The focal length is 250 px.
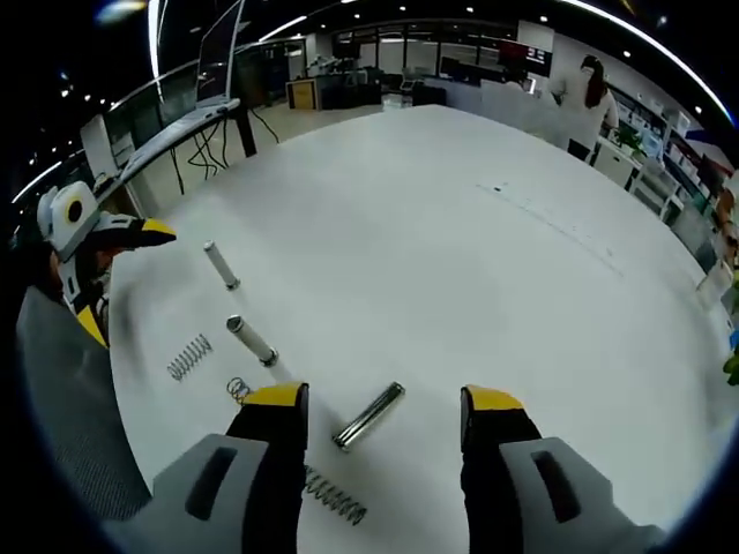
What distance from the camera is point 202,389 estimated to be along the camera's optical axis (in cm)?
15.3

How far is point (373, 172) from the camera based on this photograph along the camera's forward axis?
1.205 feet

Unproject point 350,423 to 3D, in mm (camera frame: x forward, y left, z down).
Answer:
(147, 20, 97)

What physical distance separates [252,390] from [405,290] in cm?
15.7

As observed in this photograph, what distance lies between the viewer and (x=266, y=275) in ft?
0.76

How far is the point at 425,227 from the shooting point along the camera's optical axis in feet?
0.90

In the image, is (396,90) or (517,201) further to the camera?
(396,90)

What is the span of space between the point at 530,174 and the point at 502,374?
0.43 m

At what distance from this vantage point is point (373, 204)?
0.31 meters

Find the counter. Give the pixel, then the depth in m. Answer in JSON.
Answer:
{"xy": [462, 231], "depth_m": 0.271}

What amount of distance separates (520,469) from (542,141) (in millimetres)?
963

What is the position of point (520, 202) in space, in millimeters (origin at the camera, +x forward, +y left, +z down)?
(321, -220, -123)

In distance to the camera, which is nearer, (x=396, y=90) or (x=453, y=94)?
(x=453, y=94)

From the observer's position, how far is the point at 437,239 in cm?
26.2

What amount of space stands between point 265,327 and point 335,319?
0.06 meters

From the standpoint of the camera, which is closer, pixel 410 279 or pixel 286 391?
pixel 286 391

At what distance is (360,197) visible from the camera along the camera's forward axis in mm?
316

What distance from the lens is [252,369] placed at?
0.17 meters
